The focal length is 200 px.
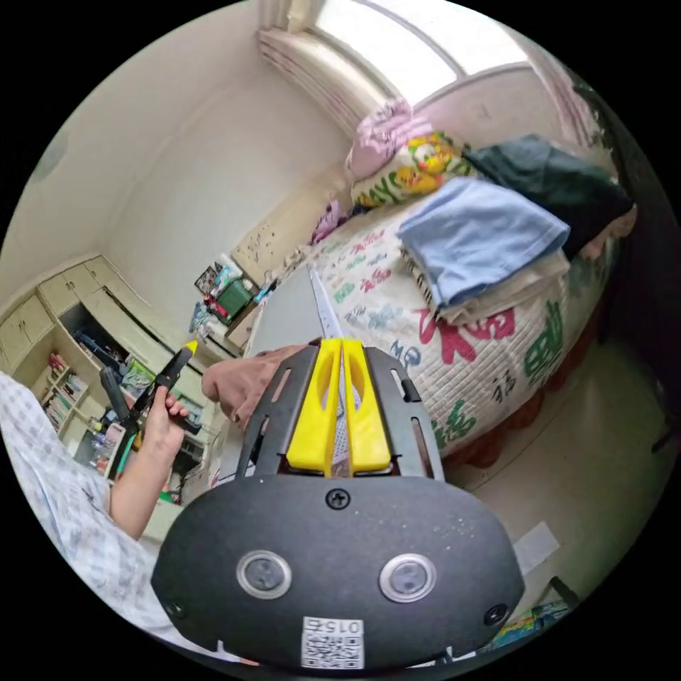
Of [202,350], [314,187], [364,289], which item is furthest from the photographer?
[202,350]

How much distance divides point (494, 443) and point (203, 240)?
334.5cm

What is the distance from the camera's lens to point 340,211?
6.611ft

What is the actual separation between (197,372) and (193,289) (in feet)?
4.084

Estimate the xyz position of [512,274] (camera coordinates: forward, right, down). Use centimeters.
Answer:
(28.7, 33.1, -13.5)

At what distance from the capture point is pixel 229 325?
2.397 metres

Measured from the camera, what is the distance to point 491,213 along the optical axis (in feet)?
1.031

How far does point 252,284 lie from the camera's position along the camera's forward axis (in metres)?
2.466

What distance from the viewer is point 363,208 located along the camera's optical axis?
1738mm

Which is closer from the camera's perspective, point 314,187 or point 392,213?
point 392,213

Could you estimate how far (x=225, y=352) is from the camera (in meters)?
2.403

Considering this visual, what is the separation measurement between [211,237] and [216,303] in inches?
36.54

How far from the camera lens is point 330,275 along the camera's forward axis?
105.4 centimetres

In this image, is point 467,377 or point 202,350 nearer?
point 467,377

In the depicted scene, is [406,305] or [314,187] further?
[314,187]

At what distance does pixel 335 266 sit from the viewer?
3.672 feet

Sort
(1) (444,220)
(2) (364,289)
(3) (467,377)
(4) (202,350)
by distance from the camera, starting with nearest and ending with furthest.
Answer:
(3) (467,377)
(1) (444,220)
(2) (364,289)
(4) (202,350)

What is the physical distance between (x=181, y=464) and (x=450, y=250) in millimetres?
3131

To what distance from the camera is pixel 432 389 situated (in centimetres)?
34.6

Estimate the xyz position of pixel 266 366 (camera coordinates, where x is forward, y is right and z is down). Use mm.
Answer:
(553, -218, 64)

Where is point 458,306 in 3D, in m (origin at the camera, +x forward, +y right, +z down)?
(0.347, 0.229, -0.073)

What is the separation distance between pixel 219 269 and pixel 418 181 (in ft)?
8.356

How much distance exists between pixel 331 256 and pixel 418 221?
97.7cm
